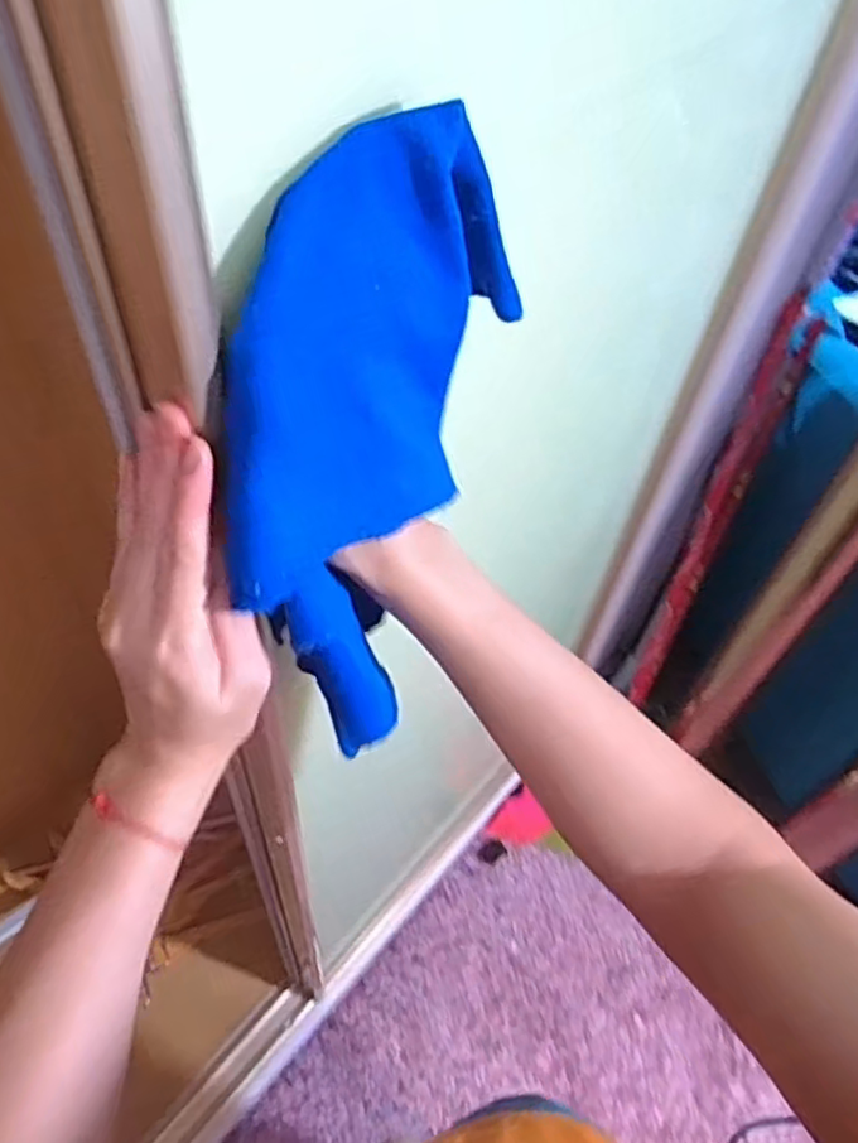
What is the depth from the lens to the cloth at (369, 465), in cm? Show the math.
Opposite edges: (464, 105), (295, 656)
True span across the line of sight: about 23.3 cm
Span in the image = sqrt((464 - 295)^2 + (656 - 105)^2) = 576 px
Focal length: about 800 px
Distance = focal length * true span / span in the image = 800 * 23.3 / 576 = 32.4 cm
